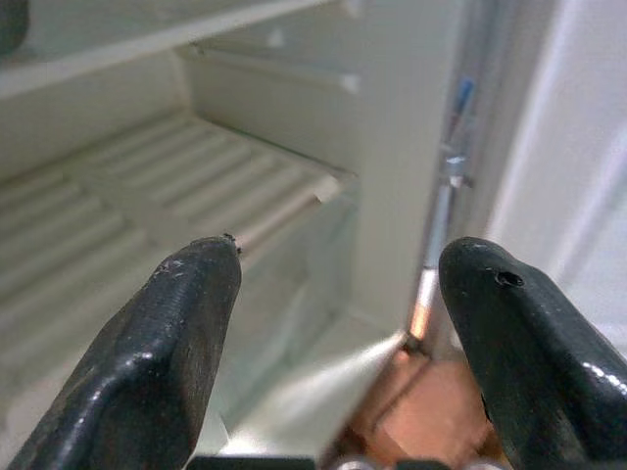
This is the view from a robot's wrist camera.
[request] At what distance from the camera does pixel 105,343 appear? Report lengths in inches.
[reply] About 2.3 inches.
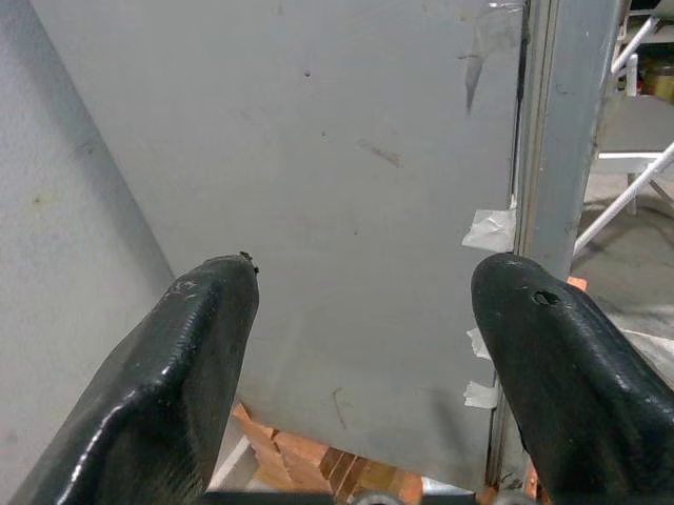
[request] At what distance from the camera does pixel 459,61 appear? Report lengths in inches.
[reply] About 10.1 inches.
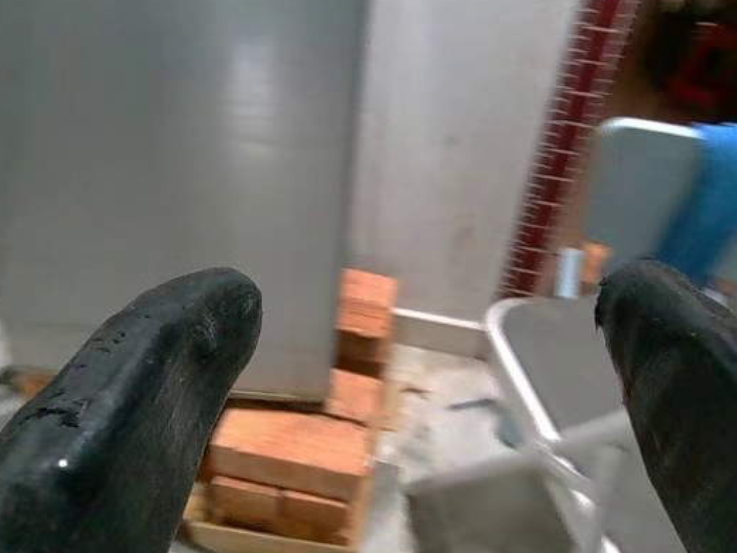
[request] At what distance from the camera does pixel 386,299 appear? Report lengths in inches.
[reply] About 41.1 inches.
